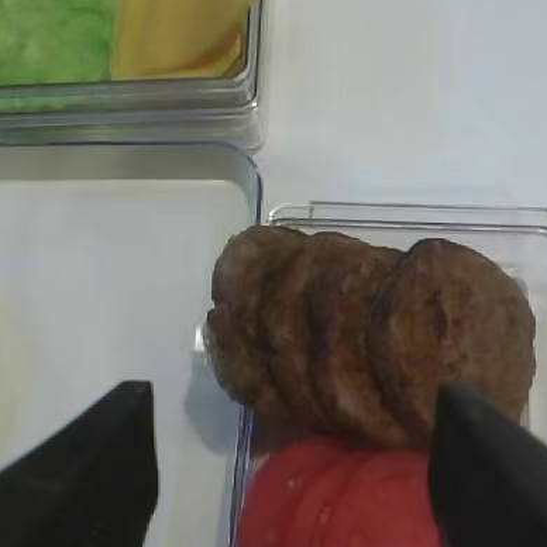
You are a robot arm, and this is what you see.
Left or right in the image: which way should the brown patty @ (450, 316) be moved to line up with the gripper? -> left
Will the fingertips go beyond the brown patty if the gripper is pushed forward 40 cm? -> yes
